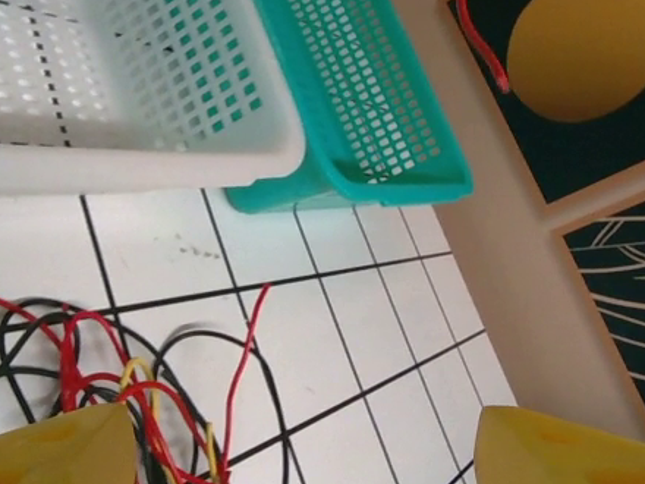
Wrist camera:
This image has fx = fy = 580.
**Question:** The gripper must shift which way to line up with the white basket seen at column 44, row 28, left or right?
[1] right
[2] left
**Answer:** 2

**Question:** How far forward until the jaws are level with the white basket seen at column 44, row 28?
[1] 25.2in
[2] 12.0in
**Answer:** 2

